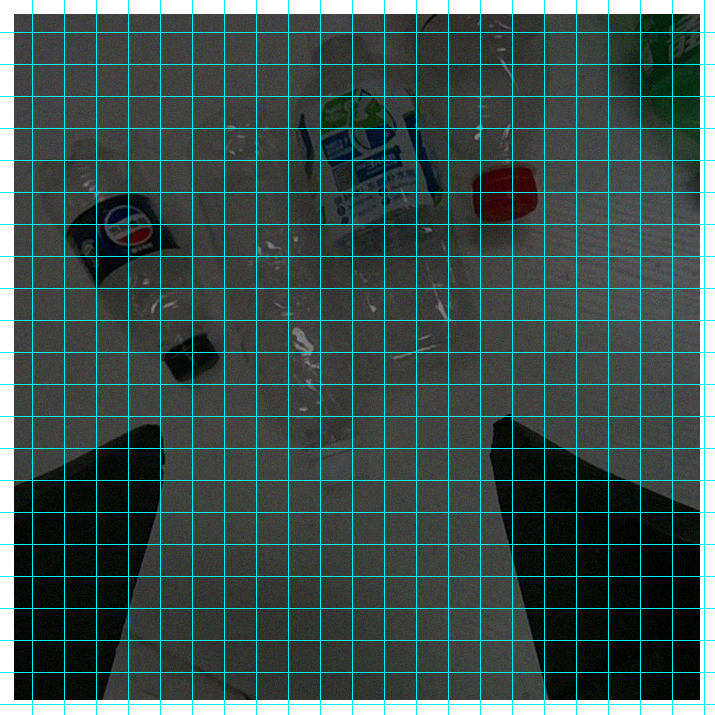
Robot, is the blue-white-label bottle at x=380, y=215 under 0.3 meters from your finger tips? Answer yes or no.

Yes

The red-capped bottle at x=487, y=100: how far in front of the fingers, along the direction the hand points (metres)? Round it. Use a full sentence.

The forward offset of the red-capped bottle at x=487, y=100 from the gripper's fingertips along the gripper's pointing direction is 0.19 meters.

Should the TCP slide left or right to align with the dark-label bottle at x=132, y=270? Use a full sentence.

Aligning the TCP with the dark-label bottle at x=132, y=270 requires a shift to the left.

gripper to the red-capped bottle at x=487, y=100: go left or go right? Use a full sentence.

Aligning the TCP with the red-capped bottle at x=487, y=100 requires a shift to the right.

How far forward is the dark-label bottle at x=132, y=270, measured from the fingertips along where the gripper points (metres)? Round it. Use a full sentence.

Depth-wise, along the approach, the dark-label bottle at x=132, y=270 lies in front of the fingers by 0.17 meters.

